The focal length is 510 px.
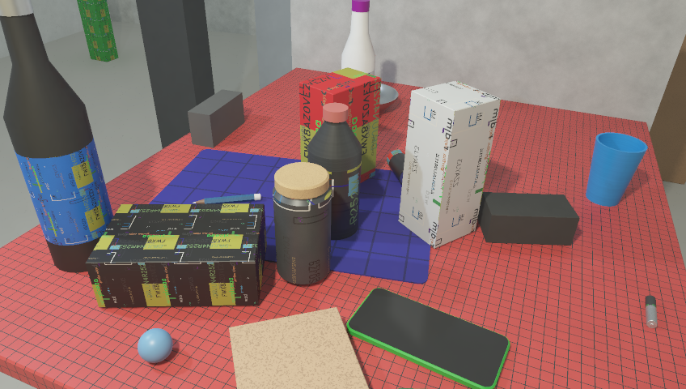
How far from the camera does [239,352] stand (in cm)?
45.9

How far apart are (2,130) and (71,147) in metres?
2.20

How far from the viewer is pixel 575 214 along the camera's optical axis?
643 mm

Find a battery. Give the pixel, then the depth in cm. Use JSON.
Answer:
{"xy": [650, 311], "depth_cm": 54.6}

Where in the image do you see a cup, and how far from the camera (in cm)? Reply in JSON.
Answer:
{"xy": [613, 167], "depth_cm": 70.8}

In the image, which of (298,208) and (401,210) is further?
(401,210)

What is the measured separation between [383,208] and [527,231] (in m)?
0.20

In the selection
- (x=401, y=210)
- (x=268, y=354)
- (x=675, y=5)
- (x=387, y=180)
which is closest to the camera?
(x=268, y=354)

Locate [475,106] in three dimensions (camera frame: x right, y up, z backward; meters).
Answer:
(0.147, 0.098, -0.562)

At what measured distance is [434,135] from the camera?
58.6 centimetres

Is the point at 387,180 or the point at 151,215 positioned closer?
the point at 151,215

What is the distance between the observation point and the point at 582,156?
0.89 metres

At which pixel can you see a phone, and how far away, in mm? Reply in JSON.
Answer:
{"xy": [430, 338], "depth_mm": 508}

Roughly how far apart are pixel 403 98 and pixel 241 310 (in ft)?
2.28

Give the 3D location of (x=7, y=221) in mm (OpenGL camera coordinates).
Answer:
(-1129, -91, -1701)

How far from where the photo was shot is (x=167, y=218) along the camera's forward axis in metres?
0.58

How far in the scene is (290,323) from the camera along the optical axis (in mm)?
491

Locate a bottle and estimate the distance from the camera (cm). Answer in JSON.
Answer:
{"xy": [340, 166], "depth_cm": 59.9}

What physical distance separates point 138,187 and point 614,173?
69.0 centimetres

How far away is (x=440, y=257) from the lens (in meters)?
0.63

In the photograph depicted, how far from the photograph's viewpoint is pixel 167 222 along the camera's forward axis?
0.57 m
